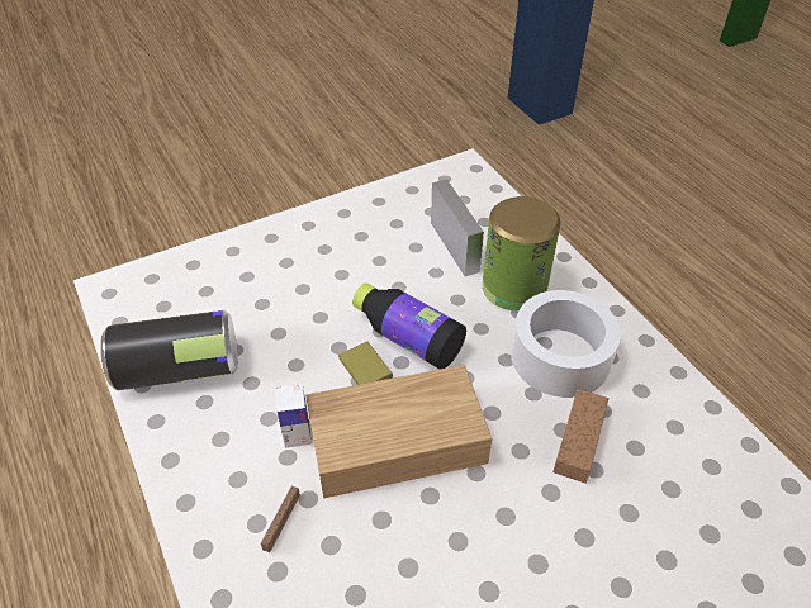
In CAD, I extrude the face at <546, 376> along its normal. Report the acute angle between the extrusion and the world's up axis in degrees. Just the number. 90
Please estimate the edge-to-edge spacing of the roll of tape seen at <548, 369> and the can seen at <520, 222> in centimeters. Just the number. 1.7
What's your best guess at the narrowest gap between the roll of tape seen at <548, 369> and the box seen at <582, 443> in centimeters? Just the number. 0.5
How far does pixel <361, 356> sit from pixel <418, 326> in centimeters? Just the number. 7.1
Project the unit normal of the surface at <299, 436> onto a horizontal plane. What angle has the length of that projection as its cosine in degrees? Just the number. 0
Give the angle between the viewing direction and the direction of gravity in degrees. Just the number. 43
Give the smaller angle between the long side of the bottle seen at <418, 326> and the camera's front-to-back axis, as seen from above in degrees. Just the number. 52
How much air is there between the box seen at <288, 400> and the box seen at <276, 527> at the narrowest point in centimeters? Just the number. 4.8
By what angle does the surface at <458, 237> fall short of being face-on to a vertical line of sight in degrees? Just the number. 90
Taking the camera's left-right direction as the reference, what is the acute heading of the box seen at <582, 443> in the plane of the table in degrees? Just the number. 68
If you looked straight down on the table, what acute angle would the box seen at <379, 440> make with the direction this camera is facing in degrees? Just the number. 77
